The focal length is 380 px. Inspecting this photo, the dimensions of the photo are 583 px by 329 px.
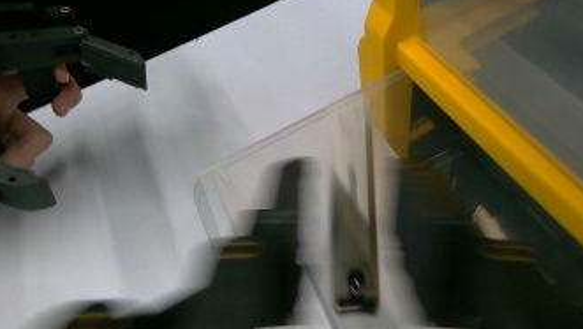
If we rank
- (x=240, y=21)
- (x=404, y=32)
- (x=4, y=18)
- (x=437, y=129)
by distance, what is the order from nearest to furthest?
1. (x=404, y=32)
2. (x=437, y=129)
3. (x=4, y=18)
4. (x=240, y=21)

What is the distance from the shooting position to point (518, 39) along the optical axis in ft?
0.358

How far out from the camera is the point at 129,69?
0.244 meters

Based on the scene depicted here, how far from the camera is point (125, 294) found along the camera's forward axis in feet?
0.831

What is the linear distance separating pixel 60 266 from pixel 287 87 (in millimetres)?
217

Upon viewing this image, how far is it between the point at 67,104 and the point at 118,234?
9.7cm

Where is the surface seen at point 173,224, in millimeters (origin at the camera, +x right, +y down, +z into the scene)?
(-83, 42, 276)

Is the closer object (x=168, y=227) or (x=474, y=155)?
(x=474, y=155)

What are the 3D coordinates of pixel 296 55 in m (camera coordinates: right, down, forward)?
(0.005, -0.100, 0.350)

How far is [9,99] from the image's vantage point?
268mm

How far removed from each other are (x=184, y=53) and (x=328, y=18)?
0.484ft

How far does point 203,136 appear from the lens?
318 mm

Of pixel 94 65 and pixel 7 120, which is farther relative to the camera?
pixel 7 120

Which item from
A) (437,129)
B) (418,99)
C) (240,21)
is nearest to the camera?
(418,99)

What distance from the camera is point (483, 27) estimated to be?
0.119 m

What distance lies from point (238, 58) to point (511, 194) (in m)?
0.262

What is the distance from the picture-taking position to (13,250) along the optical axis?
0.293 m

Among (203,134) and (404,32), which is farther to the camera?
(203,134)

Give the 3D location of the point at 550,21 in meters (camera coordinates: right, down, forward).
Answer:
(0.069, -0.038, 0.097)

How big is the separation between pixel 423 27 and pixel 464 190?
4.31 inches

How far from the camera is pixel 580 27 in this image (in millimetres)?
90

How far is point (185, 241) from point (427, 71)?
7.65 inches

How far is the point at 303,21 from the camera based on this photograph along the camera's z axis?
0.376 meters
